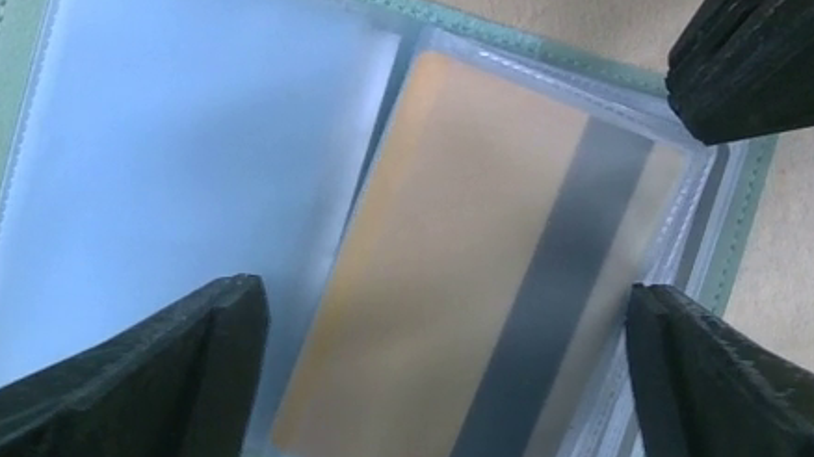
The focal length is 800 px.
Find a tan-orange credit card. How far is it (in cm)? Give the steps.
Position in the image: (515, 199)
Endpoints: (340, 247), (602, 356)
Size in pixels = sqrt((602 - 340)^2 + (356 - 247)^2) = 284 px
Physical size ≈ 5.2 cm
Distance from the camera = focal length * physical size / size in pixels = 800 * 5.2 / 284 = 14.6 cm
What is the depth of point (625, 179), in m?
0.140
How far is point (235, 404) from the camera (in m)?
0.133
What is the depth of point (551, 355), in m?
0.144
